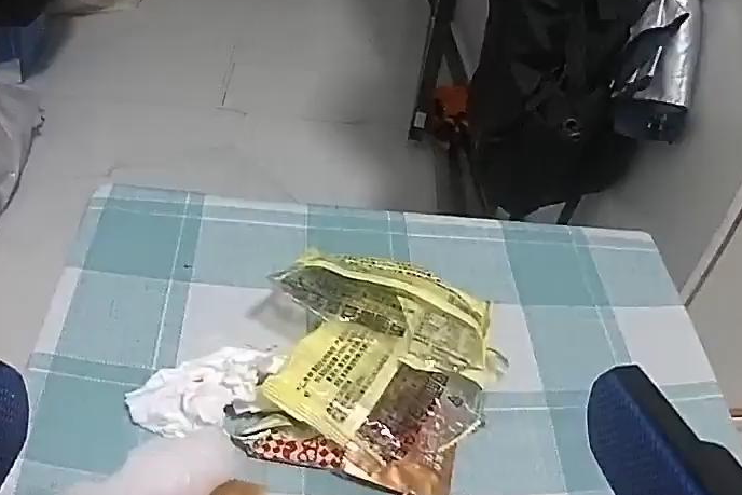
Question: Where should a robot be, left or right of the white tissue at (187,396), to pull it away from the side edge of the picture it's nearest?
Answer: right

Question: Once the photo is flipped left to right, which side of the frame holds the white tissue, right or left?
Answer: right

